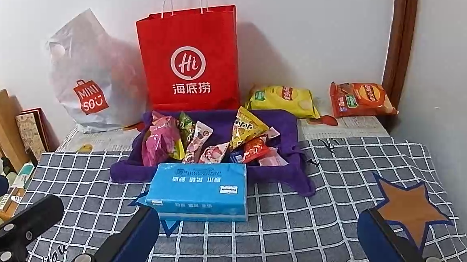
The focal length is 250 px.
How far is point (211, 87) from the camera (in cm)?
57.9
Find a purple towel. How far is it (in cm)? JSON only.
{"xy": [129, 170], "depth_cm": 42.3}
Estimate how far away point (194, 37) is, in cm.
50.4
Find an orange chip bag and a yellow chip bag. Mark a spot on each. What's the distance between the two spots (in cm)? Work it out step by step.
Orange chip bag: pixel (351, 99), depth ≈ 64.9 cm
Yellow chip bag: pixel (297, 101), depth ≈ 63.7 cm
Gap in the image plane ≈ 15.5 cm
Depth gap = 64.9 - 63.7 = 1.2 cm
Total distance = √(gap in the image plane² + depth gap²) = √(15.5² + 1.2²) = 15.5 cm
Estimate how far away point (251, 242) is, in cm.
35.3
